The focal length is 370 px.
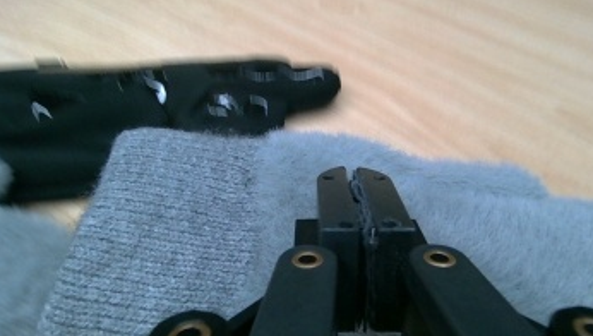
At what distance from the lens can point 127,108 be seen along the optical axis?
7.58 inches

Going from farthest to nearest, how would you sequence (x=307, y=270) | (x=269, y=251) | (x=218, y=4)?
(x=218, y=4) > (x=269, y=251) > (x=307, y=270)

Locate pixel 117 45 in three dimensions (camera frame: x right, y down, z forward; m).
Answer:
(-0.116, -0.080, 0.249)

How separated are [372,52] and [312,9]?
0.203 ft

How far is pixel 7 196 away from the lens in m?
0.173

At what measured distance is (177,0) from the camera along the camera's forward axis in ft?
0.915

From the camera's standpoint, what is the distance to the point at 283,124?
0.198m

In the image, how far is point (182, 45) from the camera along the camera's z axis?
0.249 m

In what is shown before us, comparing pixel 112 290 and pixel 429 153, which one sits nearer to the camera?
pixel 112 290

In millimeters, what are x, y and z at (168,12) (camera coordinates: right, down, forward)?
(-90, -110, 270)

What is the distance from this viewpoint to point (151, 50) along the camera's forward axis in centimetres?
24.6

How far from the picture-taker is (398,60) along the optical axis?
0.783ft

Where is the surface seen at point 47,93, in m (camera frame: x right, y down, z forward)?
(-0.128, -0.038, 0.199)

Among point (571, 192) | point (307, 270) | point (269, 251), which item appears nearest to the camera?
point (307, 270)

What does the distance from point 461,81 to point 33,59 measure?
0.878ft

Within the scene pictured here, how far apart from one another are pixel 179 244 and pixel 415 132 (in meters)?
0.141

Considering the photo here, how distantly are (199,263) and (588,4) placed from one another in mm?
340

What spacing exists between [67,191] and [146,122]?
0.156ft

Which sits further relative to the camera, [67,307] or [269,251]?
[269,251]

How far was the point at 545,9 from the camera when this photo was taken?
271 millimetres

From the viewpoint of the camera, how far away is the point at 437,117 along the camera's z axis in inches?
8.28

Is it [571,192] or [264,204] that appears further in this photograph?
[571,192]

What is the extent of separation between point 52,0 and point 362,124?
24.4 cm
